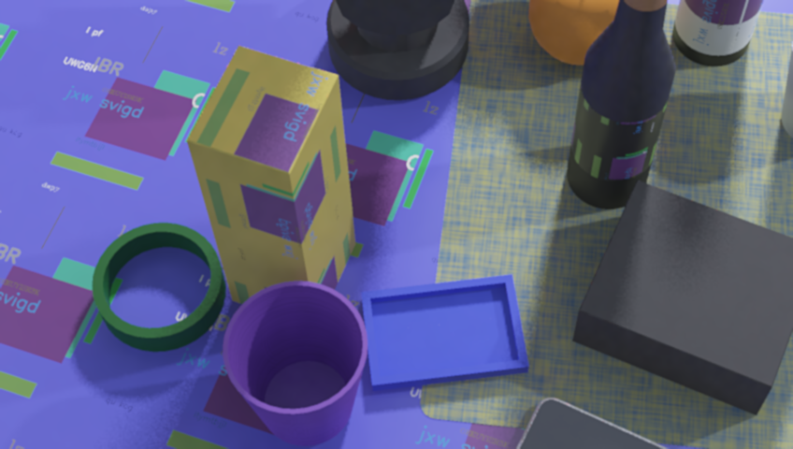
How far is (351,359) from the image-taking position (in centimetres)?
91.2

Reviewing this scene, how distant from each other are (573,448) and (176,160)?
0.37 m

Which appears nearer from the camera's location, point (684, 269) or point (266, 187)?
point (266, 187)

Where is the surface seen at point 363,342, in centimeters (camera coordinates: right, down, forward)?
(-2.1, 7.4, 86.2)

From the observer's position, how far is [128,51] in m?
1.09

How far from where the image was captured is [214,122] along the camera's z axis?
80.5 cm

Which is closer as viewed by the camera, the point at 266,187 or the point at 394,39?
the point at 266,187

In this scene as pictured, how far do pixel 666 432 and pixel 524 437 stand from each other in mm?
97

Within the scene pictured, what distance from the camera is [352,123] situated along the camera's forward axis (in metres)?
1.05

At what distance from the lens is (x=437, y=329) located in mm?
964

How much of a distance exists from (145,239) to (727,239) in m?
0.41

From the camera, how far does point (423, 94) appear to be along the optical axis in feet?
3.47

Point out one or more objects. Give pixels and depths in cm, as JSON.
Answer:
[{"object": "cup", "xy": [297, 359], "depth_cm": 95.1}, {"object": "box", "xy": [693, 297], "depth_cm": 92.0}]

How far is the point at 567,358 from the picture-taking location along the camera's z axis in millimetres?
954

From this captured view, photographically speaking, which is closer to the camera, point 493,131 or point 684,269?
point 684,269

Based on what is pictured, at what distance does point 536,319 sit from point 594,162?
0.386ft

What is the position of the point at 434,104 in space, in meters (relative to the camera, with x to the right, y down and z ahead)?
(0.029, -0.093, 1.062)

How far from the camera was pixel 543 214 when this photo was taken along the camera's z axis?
1.01 metres
